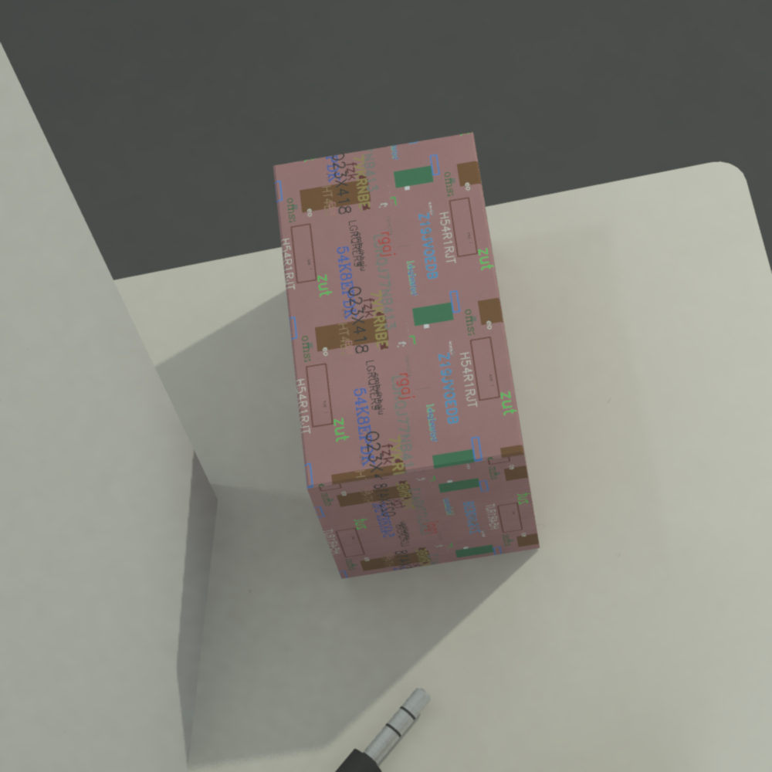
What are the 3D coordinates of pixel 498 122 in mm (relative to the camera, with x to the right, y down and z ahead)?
(99, -233, 1925)

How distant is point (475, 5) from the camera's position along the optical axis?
6.518ft

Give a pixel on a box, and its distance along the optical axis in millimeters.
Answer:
[402, 358], 709 millimeters

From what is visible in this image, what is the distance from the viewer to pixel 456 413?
2.287 feet

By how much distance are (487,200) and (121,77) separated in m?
0.370

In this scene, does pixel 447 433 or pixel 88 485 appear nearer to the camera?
pixel 88 485

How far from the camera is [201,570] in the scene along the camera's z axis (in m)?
0.755

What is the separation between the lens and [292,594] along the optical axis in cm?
76.0

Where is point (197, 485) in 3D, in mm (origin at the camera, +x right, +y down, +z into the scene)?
(-65, 34, 748)

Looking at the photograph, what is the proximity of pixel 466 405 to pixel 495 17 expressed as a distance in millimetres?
1327

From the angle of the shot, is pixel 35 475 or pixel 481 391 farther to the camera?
pixel 481 391

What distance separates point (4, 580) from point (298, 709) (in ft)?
0.713

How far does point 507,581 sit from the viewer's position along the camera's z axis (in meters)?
0.751

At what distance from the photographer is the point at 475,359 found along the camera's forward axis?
0.705 m

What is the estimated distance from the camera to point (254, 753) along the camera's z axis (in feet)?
2.410

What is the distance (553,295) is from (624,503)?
88 millimetres

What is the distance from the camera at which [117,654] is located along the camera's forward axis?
2.123ft
